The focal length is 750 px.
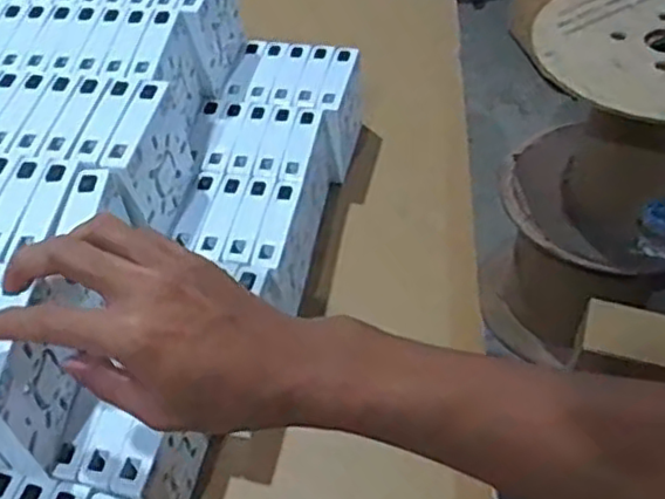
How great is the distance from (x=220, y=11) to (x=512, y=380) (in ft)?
1.324

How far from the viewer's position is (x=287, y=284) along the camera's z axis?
549 millimetres

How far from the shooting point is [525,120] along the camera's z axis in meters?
1.843

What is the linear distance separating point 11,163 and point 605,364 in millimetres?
896

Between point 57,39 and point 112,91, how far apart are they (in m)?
0.090

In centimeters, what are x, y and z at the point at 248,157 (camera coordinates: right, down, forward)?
(-6.8, -7.2, 58.5)

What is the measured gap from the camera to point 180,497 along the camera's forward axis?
0.477m

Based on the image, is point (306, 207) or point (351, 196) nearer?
point (306, 207)

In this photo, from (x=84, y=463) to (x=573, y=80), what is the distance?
84.2cm

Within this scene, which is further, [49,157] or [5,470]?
[49,157]

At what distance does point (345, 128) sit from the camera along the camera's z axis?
0.665 meters

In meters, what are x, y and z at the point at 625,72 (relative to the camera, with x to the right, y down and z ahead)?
(0.379, -0.233, 1.027)

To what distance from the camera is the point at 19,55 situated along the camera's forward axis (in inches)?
21.30

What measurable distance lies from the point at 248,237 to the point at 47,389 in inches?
7.00

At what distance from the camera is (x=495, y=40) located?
1.933 meters

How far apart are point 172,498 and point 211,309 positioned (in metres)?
0.186

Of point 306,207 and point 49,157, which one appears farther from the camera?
point 306,207

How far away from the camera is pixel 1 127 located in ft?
1.604

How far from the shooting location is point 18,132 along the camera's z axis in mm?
485

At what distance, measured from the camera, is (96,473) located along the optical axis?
41.6 centimetres

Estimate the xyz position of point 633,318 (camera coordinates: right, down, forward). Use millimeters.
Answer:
(423, 98, 1116)

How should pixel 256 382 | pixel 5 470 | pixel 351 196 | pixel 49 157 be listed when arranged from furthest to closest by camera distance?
pixel 351 196 → pixel 49 157 → pixel 5 470 → pixel 256 382

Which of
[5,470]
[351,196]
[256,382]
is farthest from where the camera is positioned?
[351,196]
